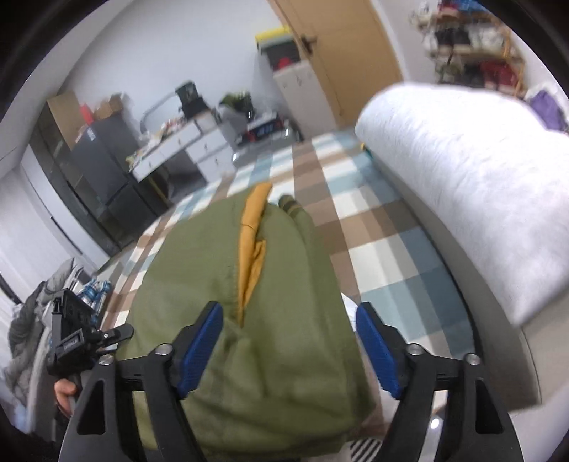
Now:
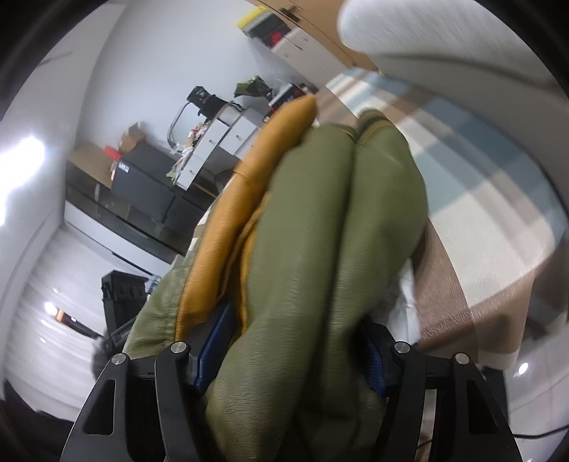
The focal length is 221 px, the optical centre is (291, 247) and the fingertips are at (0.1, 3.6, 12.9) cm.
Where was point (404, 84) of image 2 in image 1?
[389, 188]
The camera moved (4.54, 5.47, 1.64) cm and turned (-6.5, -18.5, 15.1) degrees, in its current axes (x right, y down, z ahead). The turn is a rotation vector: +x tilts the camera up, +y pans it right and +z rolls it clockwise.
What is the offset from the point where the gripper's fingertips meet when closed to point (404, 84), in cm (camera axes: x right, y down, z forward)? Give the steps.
Match in image 1: (389, 188)
Lens distortion: too large to triangulate
Depth by eye ≈ 17.5 cm
Right of the camera ≈ 12.9 cm
Down from the camera ≈ -18.6 cm
From the fingertips = (right, down, depth) - fingertips = (12.9, -18.6, 17.5) - (0.1, 3.6, 12.9) = (12.8, -22.2, 4.6) cm
Between the fingers? no
